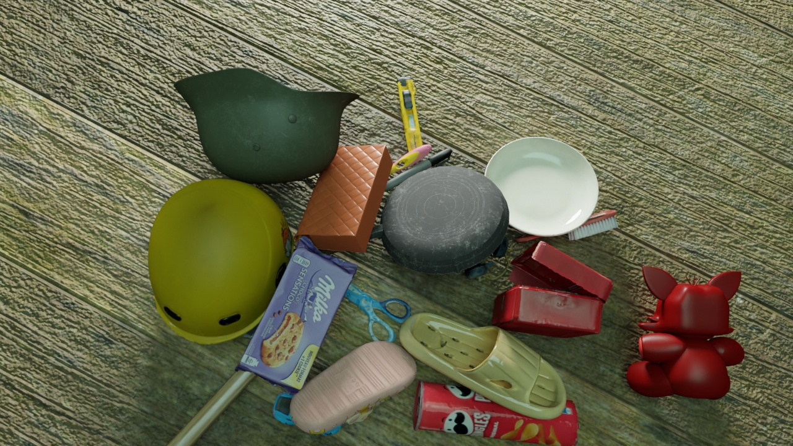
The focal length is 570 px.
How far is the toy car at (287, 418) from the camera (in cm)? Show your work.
Edge pixels: (276, 397), (334, 434)
True span parallel to the image plane ≈ 10.2 cm
Apparent span = √((334 − 276)² + (434 − 397)²) = 69 px
Depth = focal length × true span ÷ apparent span = 570 × 10.2 ÷ 69 = 84.3 cm
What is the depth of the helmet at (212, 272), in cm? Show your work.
Edge pixels: (220, 179), (220, 342)
True span parallel to the image plane ≈ 23.3 cm
Apparent span = 342 − 179 = 163 px
Depth = focal length × true span ÷ apparent span = 570 × 23.3 ÷ 163 = 81.5 cm
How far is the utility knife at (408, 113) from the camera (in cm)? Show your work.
Edge pixels: (404, 77), (414, 149)
True span parallel to the image plane ≈ 12.4 cm
Apparent span = √((414 − 404)² + (149 − 77)²) = 73 px
Depth = focal length × true span ÷ apparent span = 570 × 12.4 ÷ 73 = 96.8 cm
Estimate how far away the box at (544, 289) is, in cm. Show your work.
Edge pixels: (494, 301), (600, 331)
True span parallel to the image plane ≈ 16.2 cm
Apparent span = √((600 − 494)² + (331 − 301)²) = 110 px
Depth = focal length × true span ÷ apparent span = 570 × 16.2 ÷ 110 = 83.9 cm
